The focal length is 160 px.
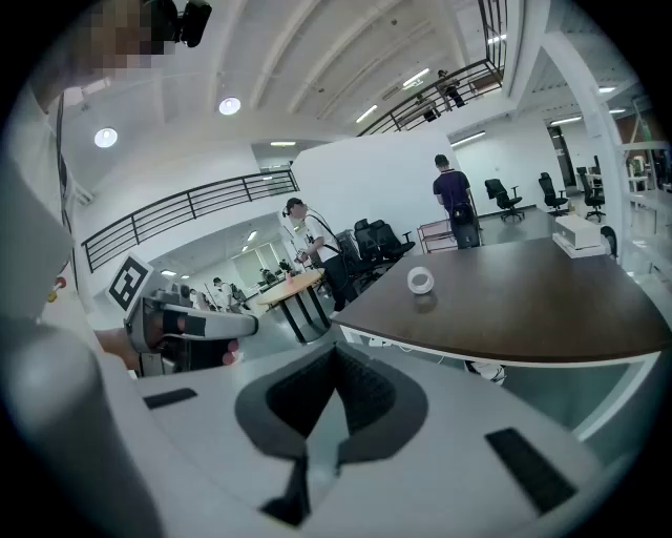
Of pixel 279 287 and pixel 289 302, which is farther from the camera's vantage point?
pixel 289 302

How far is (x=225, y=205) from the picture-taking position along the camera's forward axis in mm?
3774

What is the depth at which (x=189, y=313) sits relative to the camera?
13.4 centimetres

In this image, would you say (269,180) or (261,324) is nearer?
(261,324)

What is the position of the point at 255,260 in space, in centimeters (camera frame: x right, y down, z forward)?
(-309.1, -27.7, 586.5)

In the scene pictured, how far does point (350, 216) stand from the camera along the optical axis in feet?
13.199

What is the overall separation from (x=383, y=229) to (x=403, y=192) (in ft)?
2.821

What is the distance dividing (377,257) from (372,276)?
44.3cm

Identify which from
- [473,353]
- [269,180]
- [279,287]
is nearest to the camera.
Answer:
[473,353]

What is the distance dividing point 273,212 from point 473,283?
4.918 meters

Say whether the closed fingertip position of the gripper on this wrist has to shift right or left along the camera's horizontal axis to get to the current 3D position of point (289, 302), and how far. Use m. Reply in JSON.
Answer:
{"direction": "left", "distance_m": 1.225}

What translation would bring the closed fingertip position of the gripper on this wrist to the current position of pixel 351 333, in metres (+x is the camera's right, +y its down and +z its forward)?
(0.090, 0.283, 0.662)

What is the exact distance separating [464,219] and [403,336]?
2022 millimetres

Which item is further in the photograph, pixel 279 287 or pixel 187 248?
pixel 187 248

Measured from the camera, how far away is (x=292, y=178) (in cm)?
495.3

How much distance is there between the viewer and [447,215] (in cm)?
245.0

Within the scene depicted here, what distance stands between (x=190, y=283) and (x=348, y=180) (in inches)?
239.16

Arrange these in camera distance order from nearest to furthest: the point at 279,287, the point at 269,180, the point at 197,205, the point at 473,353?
the point at 473,353, the point at 279,287, the point at 197,205, the point at 269,180

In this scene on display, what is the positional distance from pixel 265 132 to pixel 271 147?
61.6 centimetres

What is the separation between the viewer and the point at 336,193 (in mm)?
4036

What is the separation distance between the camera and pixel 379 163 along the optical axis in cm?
293.2

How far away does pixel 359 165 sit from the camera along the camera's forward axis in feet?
10.682

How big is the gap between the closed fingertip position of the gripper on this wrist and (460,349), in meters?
0.468

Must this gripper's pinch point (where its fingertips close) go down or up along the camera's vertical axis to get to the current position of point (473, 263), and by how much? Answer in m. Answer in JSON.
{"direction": "up", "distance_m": 0.074}

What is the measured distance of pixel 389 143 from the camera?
2619 mm

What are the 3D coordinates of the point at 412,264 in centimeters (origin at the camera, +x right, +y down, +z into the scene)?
(55.4, -2.1, 107.5)

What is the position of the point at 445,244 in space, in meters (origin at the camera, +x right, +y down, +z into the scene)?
(2.070, -0.426, 2.613)
